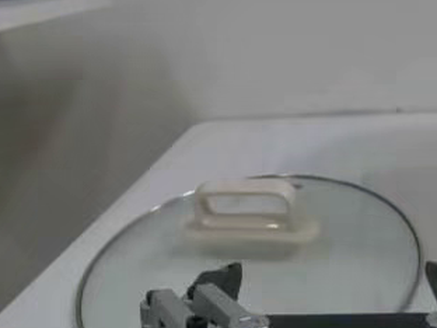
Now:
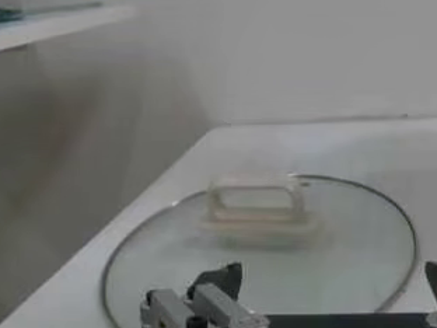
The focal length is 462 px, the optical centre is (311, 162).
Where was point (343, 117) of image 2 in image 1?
[334, 111]
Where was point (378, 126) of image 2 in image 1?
[371, 122]
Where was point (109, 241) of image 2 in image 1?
[86, 251]
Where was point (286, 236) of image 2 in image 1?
[279, 243]
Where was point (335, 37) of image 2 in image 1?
[325, 28]
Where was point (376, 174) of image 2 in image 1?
[371, 174]
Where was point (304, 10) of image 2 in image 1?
out of view
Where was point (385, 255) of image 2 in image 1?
[387, 265]
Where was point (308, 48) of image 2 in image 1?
[297, 39]
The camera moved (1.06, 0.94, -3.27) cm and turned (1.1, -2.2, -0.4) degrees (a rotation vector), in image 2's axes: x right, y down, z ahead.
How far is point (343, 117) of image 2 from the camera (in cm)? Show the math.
Same point in image 1: (334, 111)
Lens distortion: small
With the camera's turn undone = (334, 111) rotated by (-1.1, 2.2, 0.4) degrees = (352, 120)
Parallax in x = 352 - 343 = 9 px, too small to triangulate
Depth: about 74.1 cm
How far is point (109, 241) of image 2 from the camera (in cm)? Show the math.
Same point in image 1: (86, 251)
Lens distortion: small
With the camera's turn undone = (86, 251) rotated by (-1.1, 2.2, 0.4) degrees = (106, 257)
Parallax in y = 257 - 241 = 16 px
Pixels from centre = 257 - 162 = 95 px
Depth = (focal length * move down - pixels from centre * move ahead) / parallax = (462 * 0.94 - 95 * (-3.27)) / 16 = (434.28 - (-310.65)) / 16 = 744.93 / 16 = 46.6 cm
